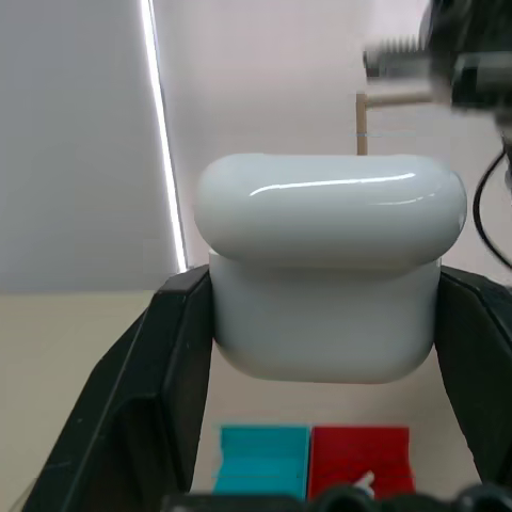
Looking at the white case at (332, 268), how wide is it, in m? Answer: About 0.048 m.
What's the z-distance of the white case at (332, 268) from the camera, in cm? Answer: About 8.5 cm.
